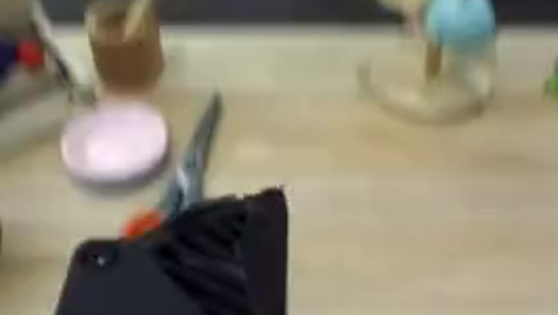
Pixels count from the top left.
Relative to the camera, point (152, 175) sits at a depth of 0.576 metres.
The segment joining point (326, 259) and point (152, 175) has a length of 0.151 metres.
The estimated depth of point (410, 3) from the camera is 0.556 metres.
